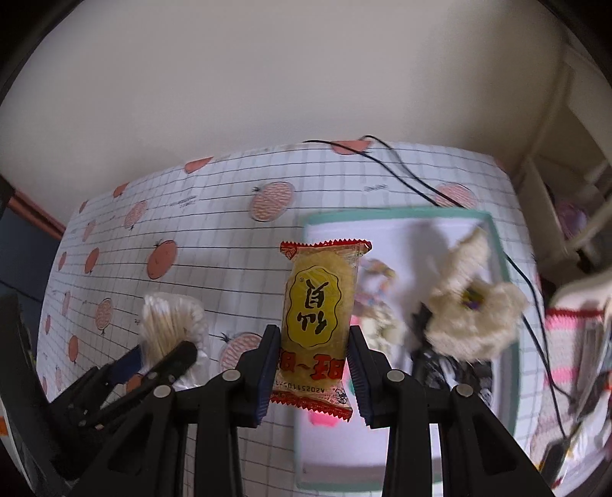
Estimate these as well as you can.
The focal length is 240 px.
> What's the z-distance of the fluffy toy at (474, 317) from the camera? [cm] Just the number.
15.5
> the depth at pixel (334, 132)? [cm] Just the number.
37.4
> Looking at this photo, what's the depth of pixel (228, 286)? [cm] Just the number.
28.1
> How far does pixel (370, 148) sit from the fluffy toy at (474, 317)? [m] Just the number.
0.284
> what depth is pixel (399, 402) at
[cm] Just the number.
6.2
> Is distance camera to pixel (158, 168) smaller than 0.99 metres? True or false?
true
